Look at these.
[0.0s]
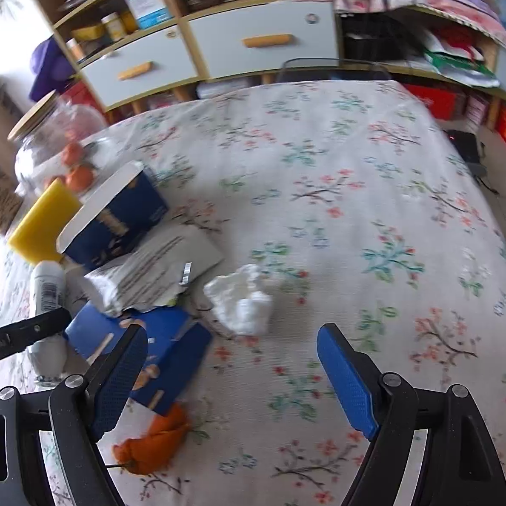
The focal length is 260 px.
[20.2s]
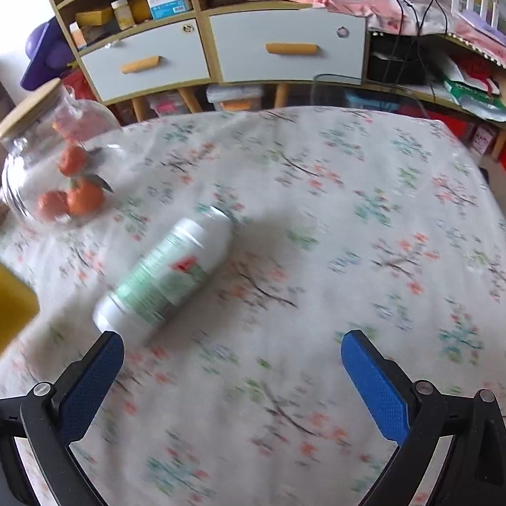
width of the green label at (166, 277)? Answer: around 1.4 inches
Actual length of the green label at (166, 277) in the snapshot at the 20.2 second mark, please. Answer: around 2.1 inches
